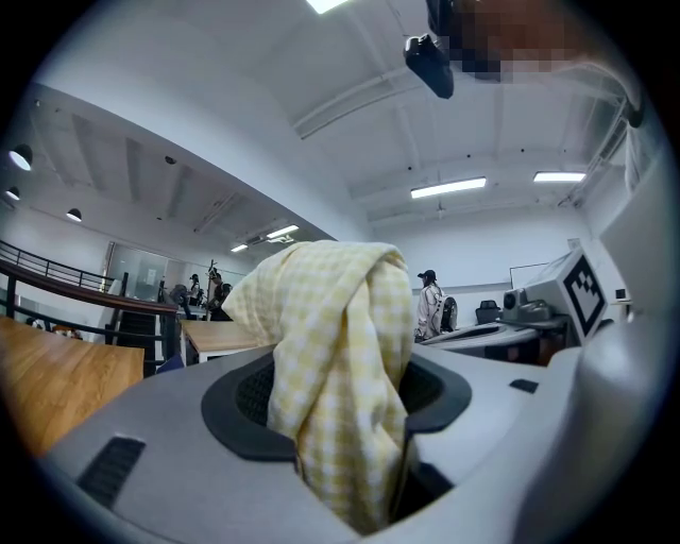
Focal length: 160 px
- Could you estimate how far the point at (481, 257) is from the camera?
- approximately 2646 millimeters
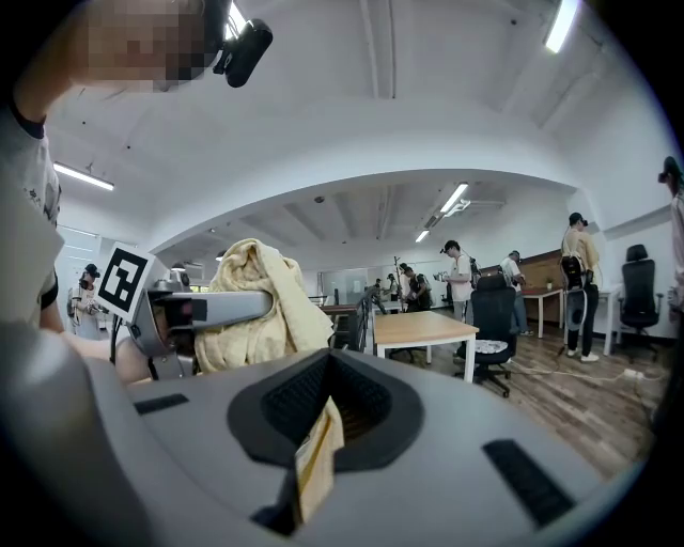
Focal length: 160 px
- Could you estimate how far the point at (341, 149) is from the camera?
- approximately 1308 millimeters
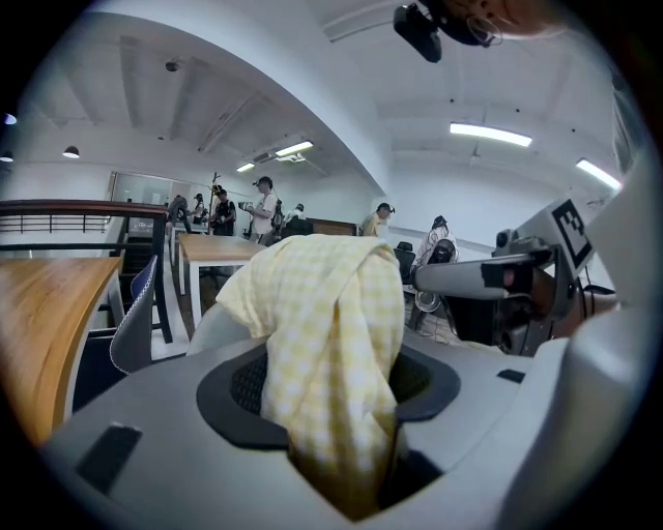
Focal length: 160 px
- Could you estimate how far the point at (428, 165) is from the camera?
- approximately 2656 millimeters
